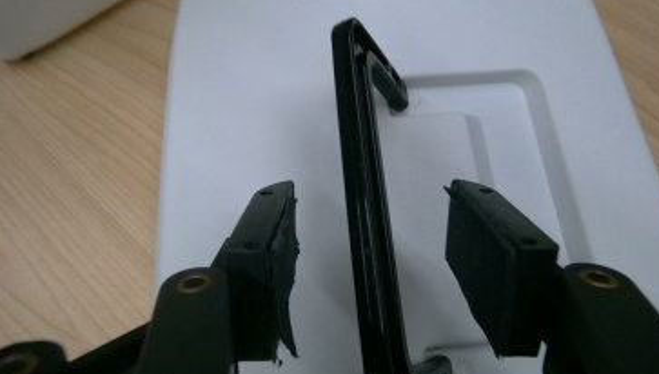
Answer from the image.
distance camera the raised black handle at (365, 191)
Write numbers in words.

Nine centimetres

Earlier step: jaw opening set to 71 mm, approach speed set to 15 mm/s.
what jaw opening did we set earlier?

71 mm

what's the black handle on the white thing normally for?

Lifting or carrying it

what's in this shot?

Two dark gripper jaws sit open on either side of a raised black handle on a white object with a recessed panel, with a wood-grain surface around it.

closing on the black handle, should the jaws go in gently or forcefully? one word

Gently

